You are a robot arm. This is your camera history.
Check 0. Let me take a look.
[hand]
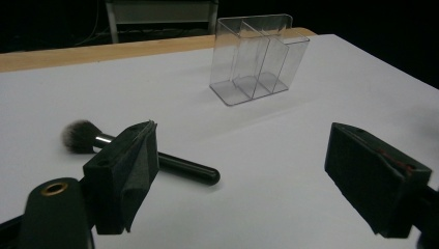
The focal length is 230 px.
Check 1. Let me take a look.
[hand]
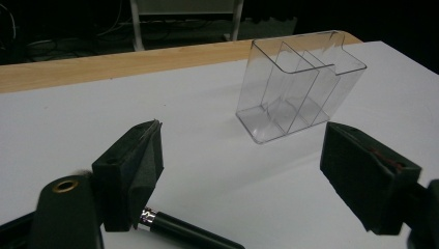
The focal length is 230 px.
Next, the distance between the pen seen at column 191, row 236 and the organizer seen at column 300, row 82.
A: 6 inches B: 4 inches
A: 6 inches
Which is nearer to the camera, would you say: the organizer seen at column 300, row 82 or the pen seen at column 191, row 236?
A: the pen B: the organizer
A: the pen
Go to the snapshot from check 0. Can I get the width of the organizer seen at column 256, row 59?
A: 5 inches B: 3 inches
A: 5 inches
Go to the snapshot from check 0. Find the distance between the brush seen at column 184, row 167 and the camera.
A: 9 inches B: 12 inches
A: 9 inches
